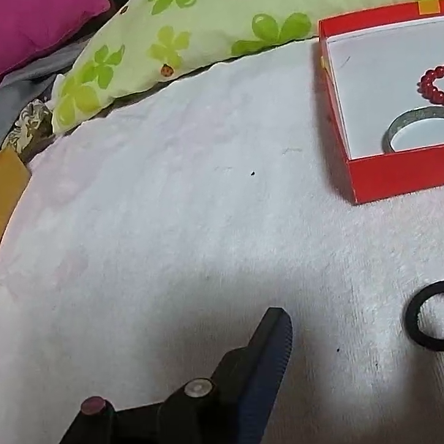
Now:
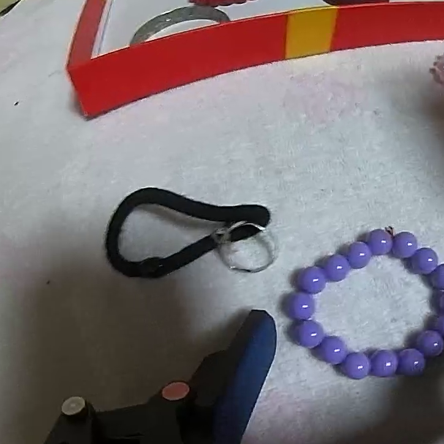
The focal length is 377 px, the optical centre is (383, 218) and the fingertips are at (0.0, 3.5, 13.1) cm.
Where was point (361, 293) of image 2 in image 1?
out of view
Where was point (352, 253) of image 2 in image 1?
out of view
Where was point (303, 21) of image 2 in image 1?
out of view
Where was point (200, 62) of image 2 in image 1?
out of view
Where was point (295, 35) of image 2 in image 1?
out of view
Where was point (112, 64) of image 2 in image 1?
[389, 163]
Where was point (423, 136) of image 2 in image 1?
out of view
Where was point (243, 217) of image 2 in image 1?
out of view
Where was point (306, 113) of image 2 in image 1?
out of view
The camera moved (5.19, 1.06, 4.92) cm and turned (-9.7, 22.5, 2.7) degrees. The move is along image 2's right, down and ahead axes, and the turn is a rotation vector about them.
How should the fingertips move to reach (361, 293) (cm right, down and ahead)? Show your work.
Match in image 1: out of view, so can't triangulate
Depth by eye ≈ 13.1 cm
Right of the camera = (x - centre x) * depth / focal length = (361 - 383) * 13.1 / 377 = -0.8 cm
Down from the camera = (y - centre y) * depth / focal length = (293 - 218) * 13.1 / 377 = 2.6 cm
Offset = (right, down, depth) - fingertips = (-0.8, 2.6, 13.1) - (0.0, 3.5, 13.1) = (-0.8, -0.9, 0.0) cm
If I closed now, would that point be between the fingertips? yes
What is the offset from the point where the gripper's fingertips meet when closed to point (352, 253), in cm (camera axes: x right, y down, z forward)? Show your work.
Match in image 1: out of view, so can't triangulate
Depth by eye ≈ 13.1 cm
Right of the camera = (x - centre x) * depth / focal length = (352 - 383) * 13.1 / 377 = -1.1 cm
Down from the camera = (y - centre y) * depth / focal length = (253 - 218) * 13.1 / 377 = 1.2 cm
Offset = (right, down, depth) - fingertips = (-1.1, 1.2, 13.1) - (0.0, 3.5, 13.1) = (-1.1, -2.3, 0.0) cm
If I closed now, would that point be between the fingertips? no
